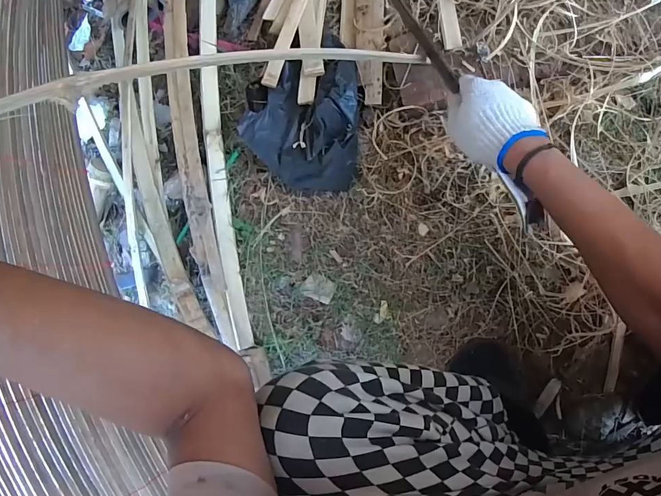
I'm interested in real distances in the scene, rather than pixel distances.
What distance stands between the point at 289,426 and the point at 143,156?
642 mm

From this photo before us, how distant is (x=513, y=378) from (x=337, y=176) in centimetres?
39.2

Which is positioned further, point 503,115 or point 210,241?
point 210,241

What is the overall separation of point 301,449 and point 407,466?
3.39 inches

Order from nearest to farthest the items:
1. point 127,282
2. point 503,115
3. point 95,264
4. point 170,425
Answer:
1. point 170,425
2. point 503,115
3. point 95,264
4. point 127,282

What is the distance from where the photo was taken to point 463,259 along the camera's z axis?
0.578 m

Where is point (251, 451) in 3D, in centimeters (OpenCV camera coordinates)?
(-5.9, 13.8, 26.5)

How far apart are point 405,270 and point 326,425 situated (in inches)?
14.23

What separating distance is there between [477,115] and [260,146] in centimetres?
35.9

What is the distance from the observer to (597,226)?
1.027 ft

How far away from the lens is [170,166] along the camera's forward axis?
79.9 cm

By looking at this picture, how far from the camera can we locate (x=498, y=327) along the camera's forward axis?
56.9cm

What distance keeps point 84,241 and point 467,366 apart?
2.184ft

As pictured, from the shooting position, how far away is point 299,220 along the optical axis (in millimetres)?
668

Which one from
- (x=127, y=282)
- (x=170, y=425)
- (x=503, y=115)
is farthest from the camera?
(x=127, y=282)

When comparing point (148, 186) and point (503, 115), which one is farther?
point (148, 186)

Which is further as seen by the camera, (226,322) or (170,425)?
(226,322)

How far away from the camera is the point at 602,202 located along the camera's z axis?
1.039ft

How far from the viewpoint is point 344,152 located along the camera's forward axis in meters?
0.594

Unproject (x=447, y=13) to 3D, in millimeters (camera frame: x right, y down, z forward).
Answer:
(154, -337, 520)

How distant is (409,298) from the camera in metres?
0.613

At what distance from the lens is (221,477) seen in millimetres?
228

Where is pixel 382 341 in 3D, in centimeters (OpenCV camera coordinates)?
(7.7, 14.4, 63.5)
